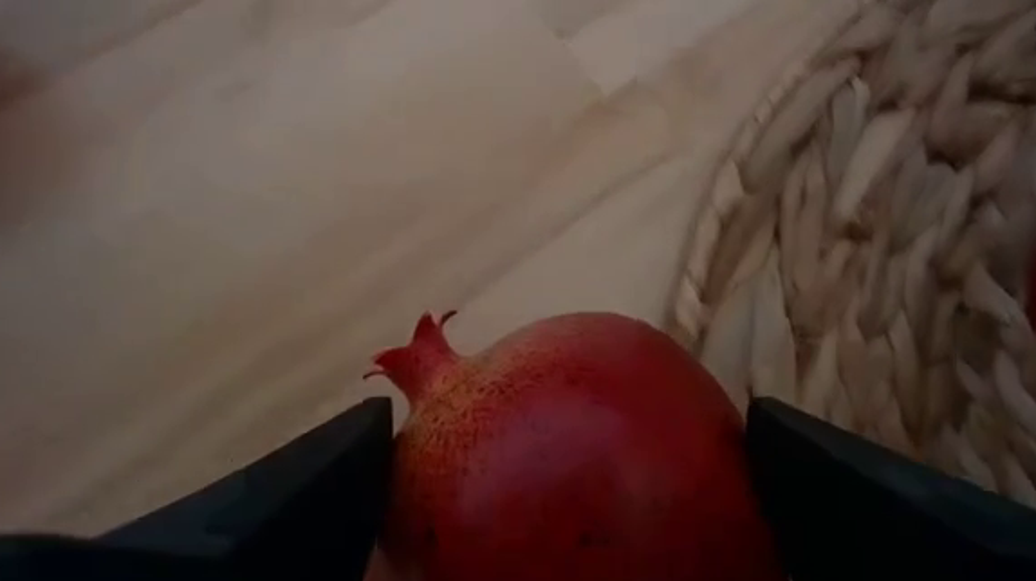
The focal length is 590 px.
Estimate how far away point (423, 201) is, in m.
0.145
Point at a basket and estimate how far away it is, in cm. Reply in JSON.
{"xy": [896, 226], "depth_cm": 14.7}
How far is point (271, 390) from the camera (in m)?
0.136
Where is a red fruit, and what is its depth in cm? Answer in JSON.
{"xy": [576, 538], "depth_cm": 7.9}
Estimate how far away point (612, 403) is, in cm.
8.8
